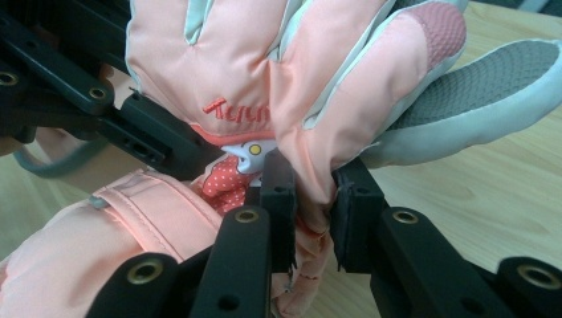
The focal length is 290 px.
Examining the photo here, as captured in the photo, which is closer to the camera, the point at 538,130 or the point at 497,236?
the point at 497,236

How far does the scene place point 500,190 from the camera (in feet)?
0.75

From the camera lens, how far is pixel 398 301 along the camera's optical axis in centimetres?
6.1

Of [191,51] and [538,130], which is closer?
[191,51]

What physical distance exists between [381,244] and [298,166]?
0.03 meters

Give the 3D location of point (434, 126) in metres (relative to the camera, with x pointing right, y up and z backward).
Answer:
(0.044, 0.009, -0.082)

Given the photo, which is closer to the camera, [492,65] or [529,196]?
[492,65]

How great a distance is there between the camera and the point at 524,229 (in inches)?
8.29

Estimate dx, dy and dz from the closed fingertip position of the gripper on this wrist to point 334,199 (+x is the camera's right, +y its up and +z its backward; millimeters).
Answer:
(7, -6, 26)

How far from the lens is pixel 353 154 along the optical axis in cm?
8.3

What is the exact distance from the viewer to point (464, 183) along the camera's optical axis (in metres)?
0.24

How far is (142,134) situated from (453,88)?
99 millimetres

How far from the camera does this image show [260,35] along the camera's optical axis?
3.07 inches

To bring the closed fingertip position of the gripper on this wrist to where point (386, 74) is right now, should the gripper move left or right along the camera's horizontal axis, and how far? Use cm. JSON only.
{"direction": "right", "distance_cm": 1.7}

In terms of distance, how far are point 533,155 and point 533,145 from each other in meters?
0.01

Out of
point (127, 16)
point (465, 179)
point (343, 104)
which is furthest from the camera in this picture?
point (465, 179)

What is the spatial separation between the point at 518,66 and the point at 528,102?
10mm

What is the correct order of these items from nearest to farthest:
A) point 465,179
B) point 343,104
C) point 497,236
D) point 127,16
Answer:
1. point 343,104
2. point 127,16
3. point 497,236
4. point 465,179

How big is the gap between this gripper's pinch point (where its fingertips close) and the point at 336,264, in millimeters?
140

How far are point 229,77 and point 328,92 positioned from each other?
0.03m

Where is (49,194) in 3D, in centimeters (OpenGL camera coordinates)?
(-25.9, -4.0, -32.1)

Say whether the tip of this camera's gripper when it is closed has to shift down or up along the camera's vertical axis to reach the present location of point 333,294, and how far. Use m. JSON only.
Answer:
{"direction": "down", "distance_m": 0.095}

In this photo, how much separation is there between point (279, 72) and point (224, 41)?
18mm

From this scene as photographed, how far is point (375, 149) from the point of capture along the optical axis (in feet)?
0.30

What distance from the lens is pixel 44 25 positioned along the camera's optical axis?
0.396 ft

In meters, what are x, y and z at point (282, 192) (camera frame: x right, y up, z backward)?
(0.001, -0.009, -0.074)

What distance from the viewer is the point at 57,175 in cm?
32.9
